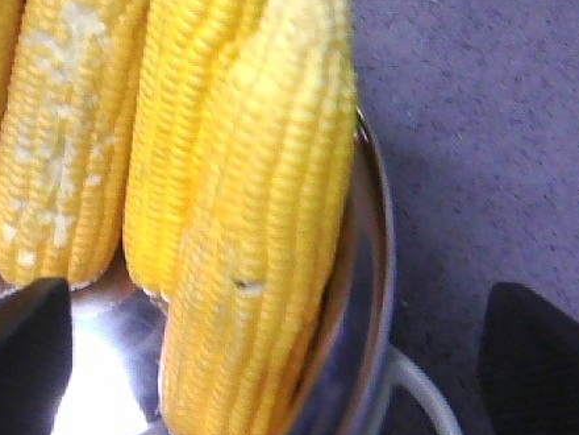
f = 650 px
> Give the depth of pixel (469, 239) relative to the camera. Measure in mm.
About 355 millimeters.
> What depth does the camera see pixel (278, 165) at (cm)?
Estimated at 18.2 centimeters.
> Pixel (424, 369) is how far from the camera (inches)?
13.1 inches or so.
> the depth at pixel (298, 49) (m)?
About 0.172 meters from the camera.
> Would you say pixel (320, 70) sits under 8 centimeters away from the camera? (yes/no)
No.
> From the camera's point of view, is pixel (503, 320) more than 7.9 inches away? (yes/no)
No.
